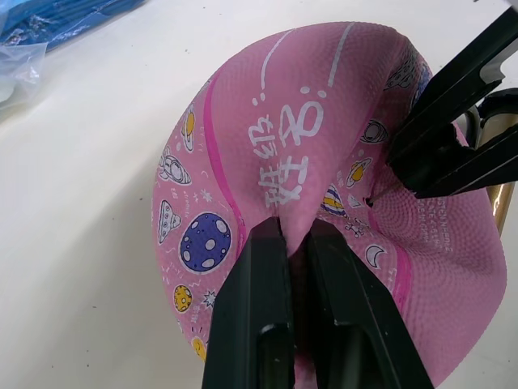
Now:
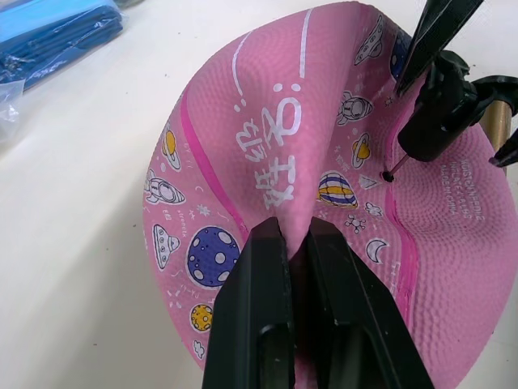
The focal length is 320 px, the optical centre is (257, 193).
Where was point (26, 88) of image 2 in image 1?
[48, 50]
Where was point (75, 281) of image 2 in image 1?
[81, 246]
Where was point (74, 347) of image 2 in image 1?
[75, 307]
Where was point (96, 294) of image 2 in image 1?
[99, 261]
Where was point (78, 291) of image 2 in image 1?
[82, 255]
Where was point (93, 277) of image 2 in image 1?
[98, 244]
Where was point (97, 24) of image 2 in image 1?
out of view
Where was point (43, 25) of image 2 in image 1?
out of view
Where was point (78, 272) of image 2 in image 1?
[84, 238]
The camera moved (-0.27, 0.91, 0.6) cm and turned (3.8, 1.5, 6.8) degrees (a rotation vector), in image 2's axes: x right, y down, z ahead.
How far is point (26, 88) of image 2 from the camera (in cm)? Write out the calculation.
Match in image 1: (48, 50)
Lens distortion: small
Corrected for the turn = (48, 50) rotated by (-3.8, -1.5, -6.8) degrees = (27, 98)
Disparity in y = 98 - 88 = 10 px
Pixels from centre = 98 - 193 = -95 px
Depth = (focal length * move down - pixels from centre * move ahead) / disparity = (320 * 0.91 - (-95) * 0.6) / 10 = (291.2 - (-57)) / 10 = 348.2 / 10 = 34.8 cm
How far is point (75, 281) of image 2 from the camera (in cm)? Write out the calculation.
Match in image 1: (81, 246)
Lens distortion: small
Corrected for the turn = (81, 246) rotated by (-3.8, -1.5, -6.8) degrees = (76, 291)
Disparity in y = 291 - 281 = 10 px
Pixels from centre = 291 - 193 = 98 px
Depth = (focal length * move down - pixels from centre * move ahead) / disparity = (320 * 0.91 - 98 * 0.6) / 10 = (291.2 - 58.8) / 10 = 232.4 / 10 = 23.2 cm
